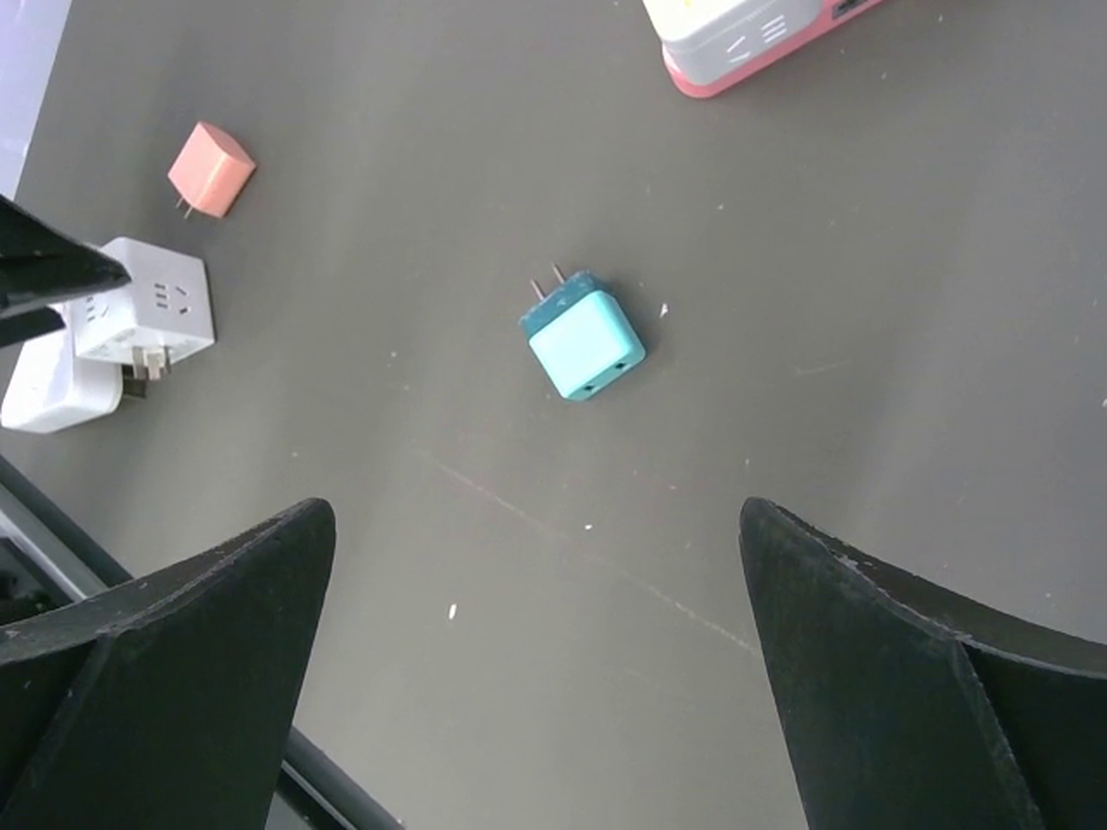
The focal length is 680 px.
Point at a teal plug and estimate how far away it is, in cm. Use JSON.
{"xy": [585, 344], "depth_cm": 29.9}
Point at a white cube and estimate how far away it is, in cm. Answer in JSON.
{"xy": [159, 312], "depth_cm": 41.3}
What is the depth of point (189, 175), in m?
0.43
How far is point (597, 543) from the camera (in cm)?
31.8
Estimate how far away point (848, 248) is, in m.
0.28
